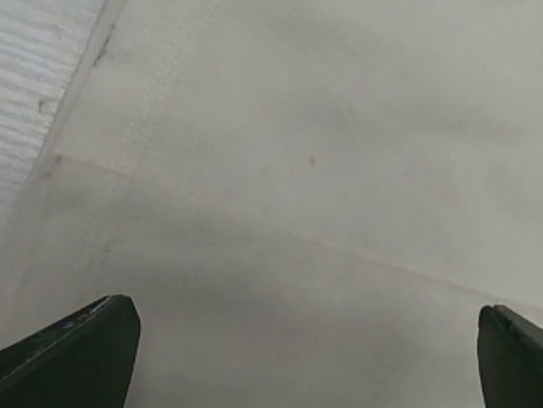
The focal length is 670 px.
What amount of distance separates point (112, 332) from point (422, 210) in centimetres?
10.1

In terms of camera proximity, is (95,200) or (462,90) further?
(462,90)

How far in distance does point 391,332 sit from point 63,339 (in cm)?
10.8

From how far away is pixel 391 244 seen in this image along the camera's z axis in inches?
7.70

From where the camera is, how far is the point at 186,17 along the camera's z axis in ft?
0.595

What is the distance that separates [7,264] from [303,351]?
8.2 centimetres

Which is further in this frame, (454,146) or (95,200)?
(454,146)

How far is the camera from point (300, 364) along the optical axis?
0.189 meters

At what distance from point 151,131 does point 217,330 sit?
5.7 cm

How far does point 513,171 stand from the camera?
0.673 ft

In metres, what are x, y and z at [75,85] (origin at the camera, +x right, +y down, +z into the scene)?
(-0.049, -0.030, 0.175)

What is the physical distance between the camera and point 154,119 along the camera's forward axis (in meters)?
0.180

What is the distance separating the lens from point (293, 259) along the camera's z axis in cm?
18.9

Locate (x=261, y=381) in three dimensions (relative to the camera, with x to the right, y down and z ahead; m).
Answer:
(-0.003, 0.050, 0.187)

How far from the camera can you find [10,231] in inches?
6.75

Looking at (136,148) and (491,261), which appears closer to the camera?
(136,148)

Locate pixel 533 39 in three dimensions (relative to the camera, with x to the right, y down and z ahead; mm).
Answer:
(83, -52, 206)

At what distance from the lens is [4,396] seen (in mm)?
93

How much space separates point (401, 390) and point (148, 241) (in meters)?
0.087

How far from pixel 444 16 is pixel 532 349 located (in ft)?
0.399

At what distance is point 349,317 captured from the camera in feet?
0.632
